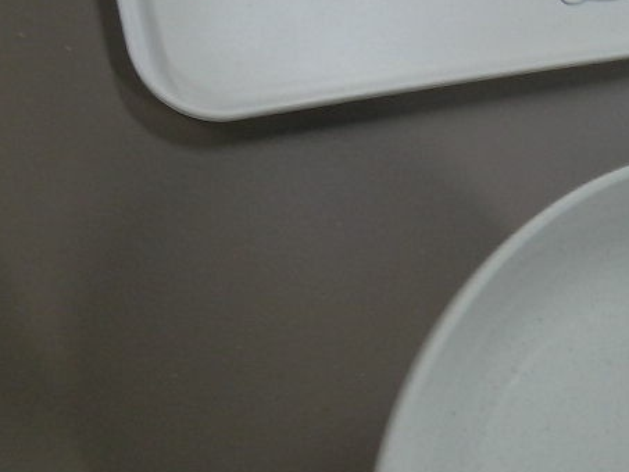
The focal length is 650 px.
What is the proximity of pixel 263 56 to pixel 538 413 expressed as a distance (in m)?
0.18

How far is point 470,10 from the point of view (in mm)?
310

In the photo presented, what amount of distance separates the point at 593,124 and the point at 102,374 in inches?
10.08

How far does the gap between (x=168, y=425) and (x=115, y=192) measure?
0.294 feet

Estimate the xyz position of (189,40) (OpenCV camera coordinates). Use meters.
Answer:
(-0.051, -0.080, 0.265)

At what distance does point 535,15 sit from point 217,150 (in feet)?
0.58

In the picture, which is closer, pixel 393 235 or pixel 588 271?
pixel 588 271

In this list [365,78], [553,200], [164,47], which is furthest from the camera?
[553,200]

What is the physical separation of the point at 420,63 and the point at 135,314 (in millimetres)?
167

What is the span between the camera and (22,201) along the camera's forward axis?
0.24 m

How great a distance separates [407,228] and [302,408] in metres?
0.09

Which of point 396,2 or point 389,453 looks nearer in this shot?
point 389,453

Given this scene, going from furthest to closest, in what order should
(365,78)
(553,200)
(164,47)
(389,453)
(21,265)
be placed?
(553,200)
(365,78)
(164,47)
(21,265)
(389,453)

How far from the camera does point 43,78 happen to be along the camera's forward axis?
0.25m

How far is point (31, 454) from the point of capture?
0.734ft

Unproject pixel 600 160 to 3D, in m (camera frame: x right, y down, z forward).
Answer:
(0.142, -0.038, 0.319)

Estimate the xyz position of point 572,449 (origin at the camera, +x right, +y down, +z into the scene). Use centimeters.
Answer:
(7.7, 6.3, 19.1)

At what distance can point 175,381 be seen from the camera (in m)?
0.24

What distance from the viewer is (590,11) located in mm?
333

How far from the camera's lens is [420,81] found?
0.29m

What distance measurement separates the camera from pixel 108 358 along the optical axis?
0.24 meters

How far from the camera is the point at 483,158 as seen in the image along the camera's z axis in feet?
0.98

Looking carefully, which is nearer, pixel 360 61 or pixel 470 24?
pixel 360 61
